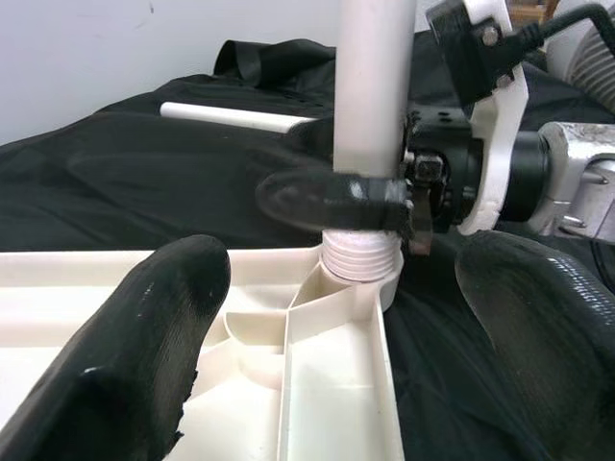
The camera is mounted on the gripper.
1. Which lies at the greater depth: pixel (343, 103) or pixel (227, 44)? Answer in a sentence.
Seen from the camera, of pixel (343, 103) and pixel (227, 44) the further one is pixel (227, 44).
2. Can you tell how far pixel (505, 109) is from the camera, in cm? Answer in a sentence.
By my estimate, pixel (505, 109) is 17.6 centimetres from the camera.
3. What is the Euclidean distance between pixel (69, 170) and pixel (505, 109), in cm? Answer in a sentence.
The actual distance between pixel (69, 170) and pixel (505, 109) is close to 42.9 centimetres.
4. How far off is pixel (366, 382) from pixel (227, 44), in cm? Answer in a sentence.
Taking depth into account, pixel (227, 44) and pixel (366, 382) are 70.2 centimetres apart.
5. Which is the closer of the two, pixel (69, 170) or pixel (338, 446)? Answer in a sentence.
Checking pixel (69, 170) against pixel (338, 446), the one with less depth is pixel (338, 446).
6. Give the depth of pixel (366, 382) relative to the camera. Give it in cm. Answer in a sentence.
In this image, the depth of pixel (366, 382) is roughly 21.7 centimetres.
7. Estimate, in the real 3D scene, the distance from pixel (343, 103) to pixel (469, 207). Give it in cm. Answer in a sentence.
The distance from pixel (343, 103) to pixel (469, 207) is 8.5 centimetres.
